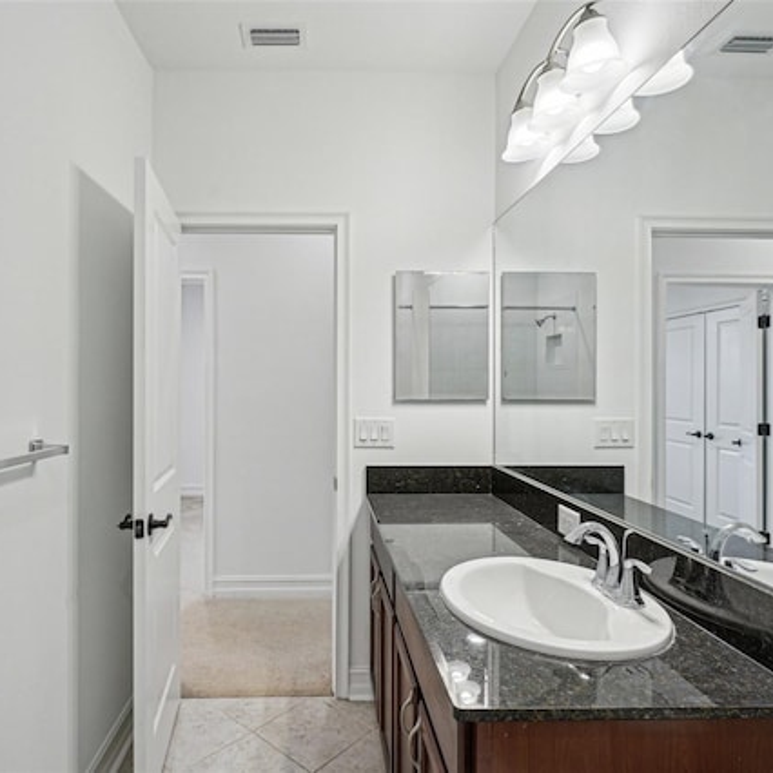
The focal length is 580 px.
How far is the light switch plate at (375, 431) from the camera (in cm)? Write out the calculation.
Edge pixels: (353, 432), (394, 432)
True size ≈ 17.3 cm
Size in the image = 394 − 353 = 41 px
Distance from the camera = focal length × true size ÷ size in the image = 580 × 17.3 ÷ 41 = 244.7 cm
